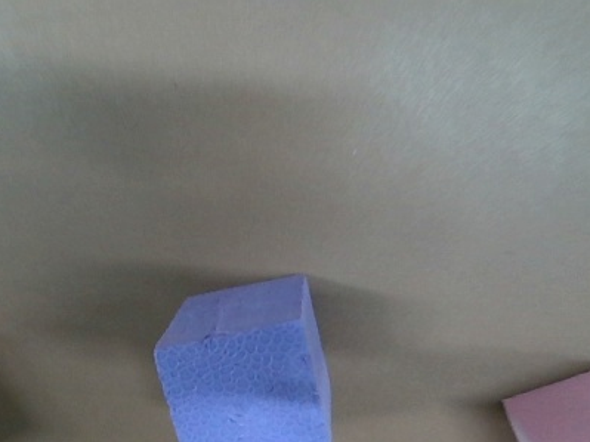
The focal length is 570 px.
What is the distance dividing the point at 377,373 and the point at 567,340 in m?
0.09

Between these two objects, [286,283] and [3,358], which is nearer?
[286,283]

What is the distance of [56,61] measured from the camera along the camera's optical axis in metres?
0.25

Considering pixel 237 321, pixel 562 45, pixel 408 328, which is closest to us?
pixel 237 321

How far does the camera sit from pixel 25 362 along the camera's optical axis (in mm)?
282

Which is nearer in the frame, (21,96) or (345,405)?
(21,96)

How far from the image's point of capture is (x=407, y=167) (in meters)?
0.26

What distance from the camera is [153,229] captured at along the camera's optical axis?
0.870 feet

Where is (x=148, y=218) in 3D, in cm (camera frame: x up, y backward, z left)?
(0.1, -26.4, 6.8)

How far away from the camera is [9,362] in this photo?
28.2cm

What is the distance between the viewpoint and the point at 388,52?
24.6cm

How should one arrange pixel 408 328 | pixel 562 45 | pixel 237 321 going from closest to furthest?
1. pixel 237 321
2. pixel 562 45
3. pixel 408 328

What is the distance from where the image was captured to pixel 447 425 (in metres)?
0.28

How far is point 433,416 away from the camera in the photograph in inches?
10.91

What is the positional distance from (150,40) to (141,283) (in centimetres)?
11.0

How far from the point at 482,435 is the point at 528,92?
0.16 metres

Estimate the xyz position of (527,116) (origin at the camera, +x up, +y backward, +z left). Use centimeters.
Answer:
(4.4, -24.9, -9.9)

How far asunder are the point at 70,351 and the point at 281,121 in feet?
0.51

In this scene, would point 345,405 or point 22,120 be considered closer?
point 22,120

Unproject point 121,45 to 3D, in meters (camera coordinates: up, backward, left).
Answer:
(0.076, -0.250, 0.075)

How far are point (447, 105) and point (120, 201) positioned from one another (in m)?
0.15

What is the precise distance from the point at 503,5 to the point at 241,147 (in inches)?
4.83

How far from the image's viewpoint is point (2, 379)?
28.4 cm
